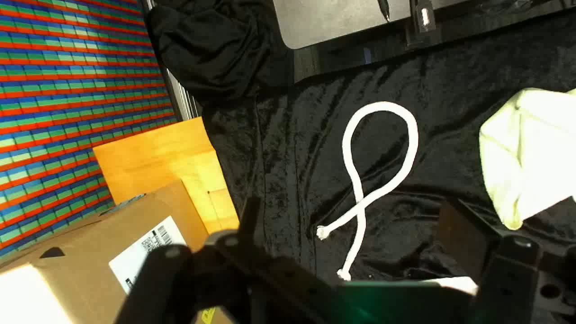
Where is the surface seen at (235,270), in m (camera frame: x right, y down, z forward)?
(-0.017, 0.033, 0.102)

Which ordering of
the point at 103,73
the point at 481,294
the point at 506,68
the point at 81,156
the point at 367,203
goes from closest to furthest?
the point at 481,294, the point at 506,68, the point at 367,203, the point at 81,156, the point at 103,73

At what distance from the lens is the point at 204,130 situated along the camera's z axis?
0.623 metres

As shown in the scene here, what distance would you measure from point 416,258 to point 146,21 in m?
1.428

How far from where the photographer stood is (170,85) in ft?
4.908

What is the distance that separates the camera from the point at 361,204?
0.585m

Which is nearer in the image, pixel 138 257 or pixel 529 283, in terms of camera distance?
pixel 529 283

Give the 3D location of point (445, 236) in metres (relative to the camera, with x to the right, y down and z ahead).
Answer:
(0.072, 0.034, 0.154)

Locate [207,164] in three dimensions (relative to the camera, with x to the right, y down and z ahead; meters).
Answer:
(-0.160, 0.001, 0.642)

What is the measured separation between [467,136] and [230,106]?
402 mm

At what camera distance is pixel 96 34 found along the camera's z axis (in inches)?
44.39

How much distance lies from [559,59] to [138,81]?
1288 millimetres

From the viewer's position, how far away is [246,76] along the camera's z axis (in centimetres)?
146.7

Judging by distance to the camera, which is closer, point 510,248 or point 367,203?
point 510,248

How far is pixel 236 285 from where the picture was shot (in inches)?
4.36

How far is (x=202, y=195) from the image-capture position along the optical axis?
0.663m

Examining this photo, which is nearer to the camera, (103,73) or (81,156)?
(81,156)

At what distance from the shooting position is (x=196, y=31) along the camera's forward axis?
1.423 meters

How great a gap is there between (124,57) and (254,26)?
20.72 inches

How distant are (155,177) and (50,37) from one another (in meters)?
0.647

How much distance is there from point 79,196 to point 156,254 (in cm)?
102.0

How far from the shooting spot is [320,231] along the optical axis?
2.025 feet

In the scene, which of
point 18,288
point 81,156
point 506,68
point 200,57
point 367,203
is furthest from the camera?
point 200,57
